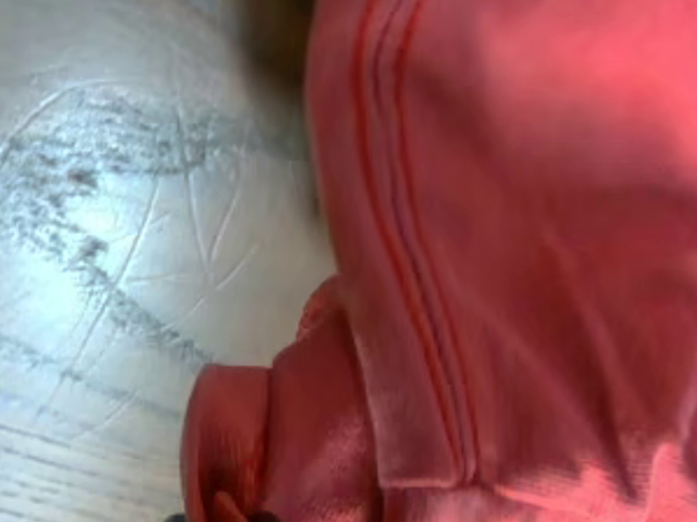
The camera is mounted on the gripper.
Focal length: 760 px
What's the z-distance of the spot at x=371, y=434 from the camera?
A) 0.056 meters B) 0.116 meters C) 0.027 meters
B) 0.116 meters

From this vantage point, how far off is the spot at x=29, y=29?
A) 0.073 meters B) 0.156 meters C) 0.228 meters D) 0.107 meters
D) 0.107 meters

Depth-wise, the spot at x=178, y=61 or the spot at x=208, y=311: which comes first?
A) the spot at x=178, y=61 B) the spot at x=208, y=311
A) the spot at x=178, y=61

Straight-line distance, the spot at x=208, y=311 to the spot at x=38, y=262?
A) 0.091 meters B) 0.034 meters C) 0.021 meters D) 0.056 meters
B) 0.034 meters

Could you estimate how far the spot at x=525, y=483 is from the camera?
A) 0.054 meters B) 0.035 meters C) 0.131 meters D) 0.084 meters
C) 0.131 meters

Tell me the distance from the viewpoint to the spot at x=674, y=133.
A) 0.068 meters B) 0.527 meters C) 0.266 meters D) 0.134 meters
D) 0.134 meters

Is the spot at x=38, y=262 nearer than 0.1 meters to the camera or not?
A) Yes B) No
B) No

